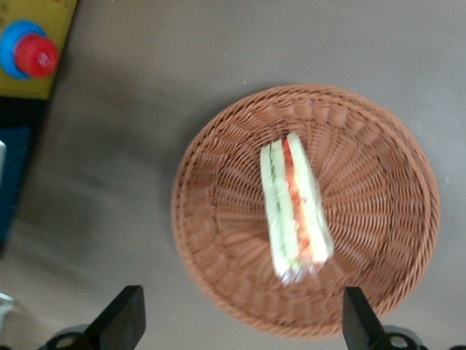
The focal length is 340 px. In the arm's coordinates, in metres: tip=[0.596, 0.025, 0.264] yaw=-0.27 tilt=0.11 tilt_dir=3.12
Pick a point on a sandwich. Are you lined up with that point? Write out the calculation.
Sandwich: pixel (293, 209)
Going straight down, the gripper lands at: (276, 200)
Gap right in the image ~ 0.016 m
Gap up in the image ~ -0.006 m
Image right, in the arm's axes = (cos(yaw), sin(yaw)) = (cos(-0.27), sin(-0.27)) = (0.964, -0.267)
Image up, in the arm's axes = (-sin(yaw), cos(yaw)) = (0.267, 0.964)
Move = gap right * image right + gap up * image up = 0.016 * (0.964, -0.267) + (-0.006) * (0.267, 0.964) = (0.014, -0.010) m
Target = tip + move = (0.596, 0.025) + (0.014, -0.010) = (0.610, 0.015) m
Distance to move = sqrt(0.014**2 + (-0.010)**2) = 0.017 m
Lined up (within 0.02 m)? 0.017 < 0.02, so yes
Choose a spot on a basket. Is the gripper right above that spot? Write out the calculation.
Basket: pixel (382, 188)
Going straight down, the gripper lands at: (276, 200)
Gap right in the image ~ 0.119 m
Gap up in the image ~ -0.001 m
Image right, in the arm's axes = (cos(yaw), sin(yaw)) = (cos(-0.27), sin(-0.27)) = (0.964, -0.267)
Image up, in the arm's axes = (-sin(yaw), cos(yaw)) = (0.267, 0.964)
Move = gap right * image right + gap up * image up = 0.119 * (0.964, -0.267) + (-0.001) * (0.267, 0.964) = (0.114, -0.033) m
Target = tip + move = (0.596, 0.025) + (0.114, -0.033) = (0.710, -0.008) m
Distance to move = sqrt(0.114**2 + (-0.033)**2) = 0.119 m
Lined up (within 0.02 m)? 0.119 >= 0.02, so no
